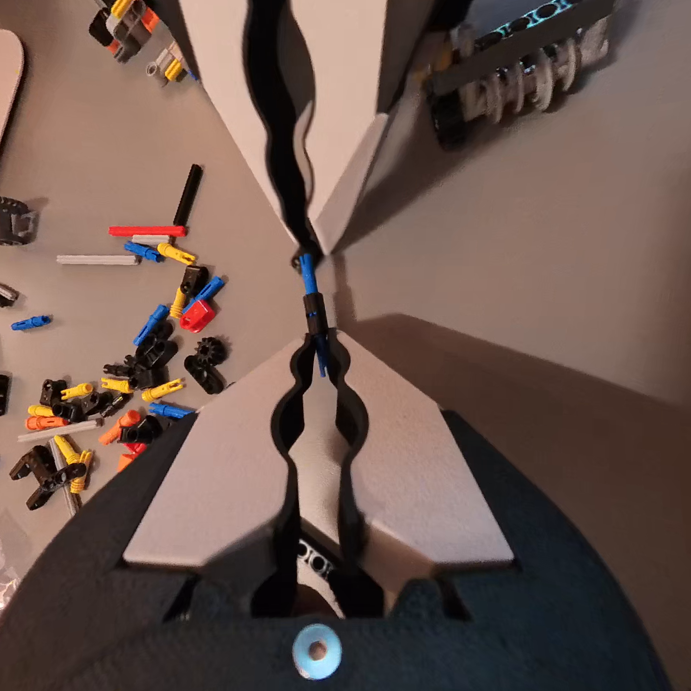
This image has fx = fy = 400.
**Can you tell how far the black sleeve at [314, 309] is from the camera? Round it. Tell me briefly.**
The depth of the black sleeve at [314, 309] is 15 cm.

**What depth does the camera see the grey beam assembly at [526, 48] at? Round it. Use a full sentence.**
Along the camera's viewing axis, the grey beam assembly at [526, 48] is 14 cm out.

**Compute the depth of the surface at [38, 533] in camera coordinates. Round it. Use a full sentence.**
The estimated depth of the surface at [38, 533] from the camera is 19 cm.

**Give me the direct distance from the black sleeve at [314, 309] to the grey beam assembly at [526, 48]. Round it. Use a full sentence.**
A string stretched from the black sleeve at [314, 309] to the grey beam assembly at [526, 48] would measure 11 cm.

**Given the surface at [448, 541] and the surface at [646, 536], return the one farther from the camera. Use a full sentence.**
Of the surface at [448, 541] and the surface at [646, 536], the camera is farther from the surface at [646, 536].

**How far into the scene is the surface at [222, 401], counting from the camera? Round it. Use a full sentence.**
The surface at [222, 401] appears at a camera distance of 10 cm.

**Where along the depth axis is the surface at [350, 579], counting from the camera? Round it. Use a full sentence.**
The distance from the camera to the surface at [350, 579] is 14 cm.

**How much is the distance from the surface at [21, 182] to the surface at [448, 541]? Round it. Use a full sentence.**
From the surface at [21, 182] to the surface at [448, 541] it is 31 cm.

